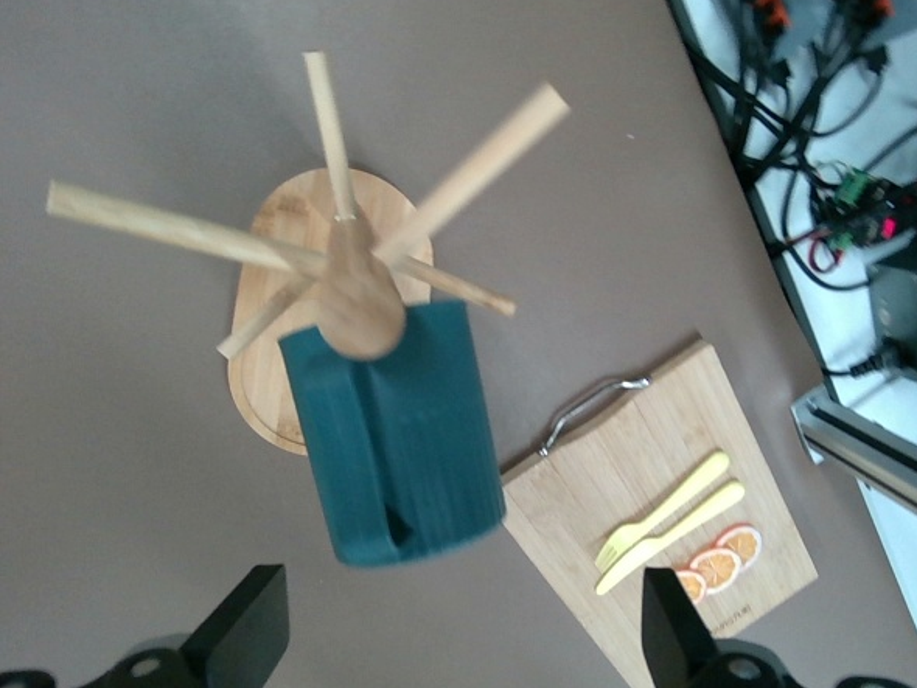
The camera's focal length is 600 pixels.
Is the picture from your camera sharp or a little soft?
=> It is a little soft, with fine details slightly blurred.
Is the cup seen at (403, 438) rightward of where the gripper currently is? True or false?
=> False
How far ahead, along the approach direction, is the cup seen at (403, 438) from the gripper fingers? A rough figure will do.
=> 0.06 metres
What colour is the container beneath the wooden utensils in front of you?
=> Dark teal
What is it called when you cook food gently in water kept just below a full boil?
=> Simmering
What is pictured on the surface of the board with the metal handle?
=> It shows a yellow fork, a yellow knife and some orange citrus slices.
